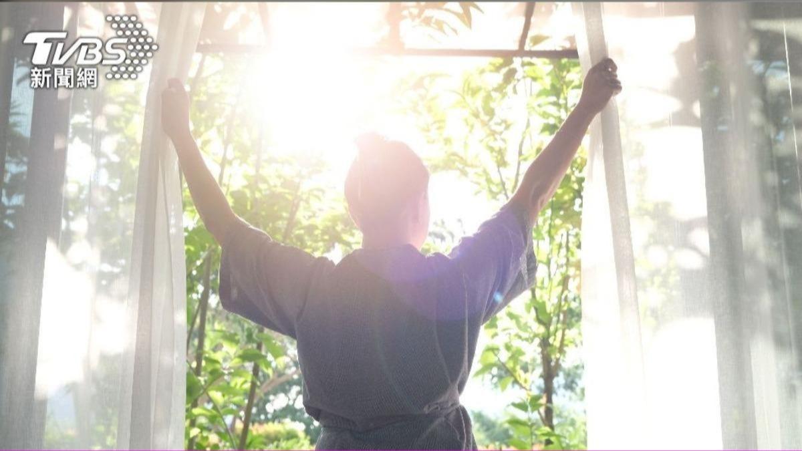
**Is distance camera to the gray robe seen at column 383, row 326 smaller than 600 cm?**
Yes.

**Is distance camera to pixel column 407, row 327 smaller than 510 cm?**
Yes.

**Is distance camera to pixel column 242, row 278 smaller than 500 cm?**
Yes.

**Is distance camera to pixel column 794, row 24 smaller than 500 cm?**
Yes.

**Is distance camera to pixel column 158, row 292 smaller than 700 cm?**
Yes.

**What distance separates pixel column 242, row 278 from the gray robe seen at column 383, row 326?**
43.2 cm.

